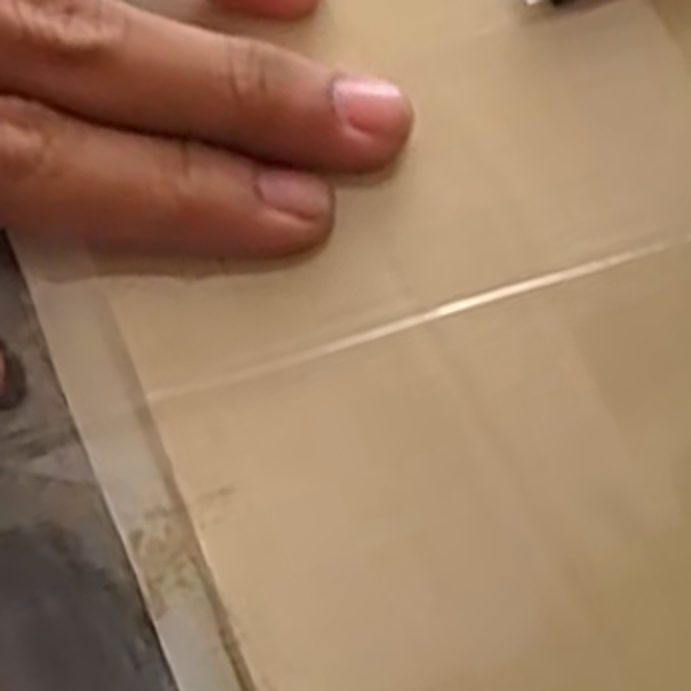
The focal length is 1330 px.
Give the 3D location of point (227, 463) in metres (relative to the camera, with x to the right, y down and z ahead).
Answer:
(-0.017, 0.016, 0.185)

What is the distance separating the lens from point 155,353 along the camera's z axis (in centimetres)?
18.8

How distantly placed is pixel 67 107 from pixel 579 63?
0.08 m

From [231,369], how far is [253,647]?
3.8 centimetres

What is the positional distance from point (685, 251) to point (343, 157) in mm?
51

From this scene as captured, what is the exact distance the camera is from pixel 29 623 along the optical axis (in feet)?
0.59

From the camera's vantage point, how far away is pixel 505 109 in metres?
0.20

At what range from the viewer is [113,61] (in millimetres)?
174

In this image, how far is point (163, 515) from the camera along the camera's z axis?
0.605ft

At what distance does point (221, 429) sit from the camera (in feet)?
0.61

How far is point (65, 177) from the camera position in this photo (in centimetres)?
17.2

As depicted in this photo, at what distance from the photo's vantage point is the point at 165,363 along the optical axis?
0.615ft

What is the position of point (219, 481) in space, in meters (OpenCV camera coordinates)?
(-0.018, 0.019, 0.185)

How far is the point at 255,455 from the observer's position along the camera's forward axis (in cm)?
18.6

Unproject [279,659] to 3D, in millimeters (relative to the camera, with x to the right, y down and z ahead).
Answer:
(-9, 41, 179)
